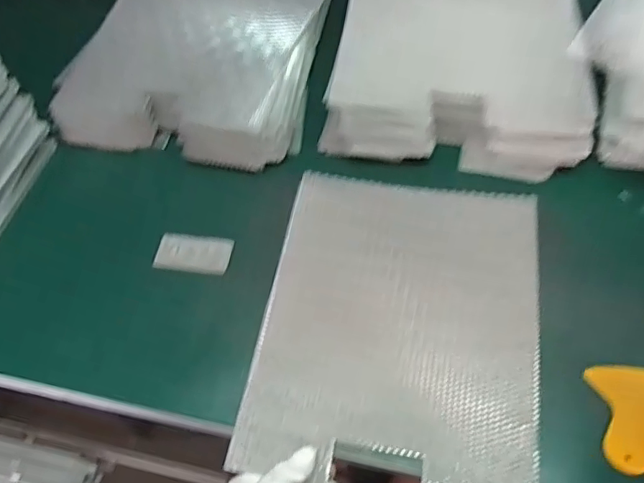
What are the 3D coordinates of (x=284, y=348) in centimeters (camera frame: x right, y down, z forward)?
(-3.5, 9.9, 48.9)

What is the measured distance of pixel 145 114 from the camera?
0.635 m

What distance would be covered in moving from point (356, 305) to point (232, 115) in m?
0.249

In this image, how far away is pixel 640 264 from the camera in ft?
1.844

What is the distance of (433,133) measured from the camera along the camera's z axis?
2.006 feet

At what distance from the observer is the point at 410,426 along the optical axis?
0.463 metres

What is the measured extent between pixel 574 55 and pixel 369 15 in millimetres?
230

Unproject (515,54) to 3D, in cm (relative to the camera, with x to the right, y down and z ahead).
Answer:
(21.9, -20.9, 65.8)

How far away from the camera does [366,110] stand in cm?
59.9

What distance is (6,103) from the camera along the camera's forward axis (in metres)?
0.593

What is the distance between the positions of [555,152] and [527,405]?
27.5cm

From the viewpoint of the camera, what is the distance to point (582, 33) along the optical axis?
0.608m

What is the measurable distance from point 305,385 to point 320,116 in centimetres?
35.2

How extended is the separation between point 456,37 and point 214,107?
296 mm

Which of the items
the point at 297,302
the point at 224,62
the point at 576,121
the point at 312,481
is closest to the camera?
the point at 312,481

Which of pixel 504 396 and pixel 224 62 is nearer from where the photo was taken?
pixel 504 396

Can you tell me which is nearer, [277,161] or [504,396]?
[504,396]

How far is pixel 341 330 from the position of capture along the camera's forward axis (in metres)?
0.511

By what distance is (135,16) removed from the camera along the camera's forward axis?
0.694 metres

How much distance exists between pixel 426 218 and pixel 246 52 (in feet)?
0.936

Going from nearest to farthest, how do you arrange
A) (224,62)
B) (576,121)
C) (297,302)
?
(297,302) → (576,121) → (224,62)

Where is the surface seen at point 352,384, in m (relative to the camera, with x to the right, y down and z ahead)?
(0.027, 0.130, 0.482)

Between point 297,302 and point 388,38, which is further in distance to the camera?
point 388,38
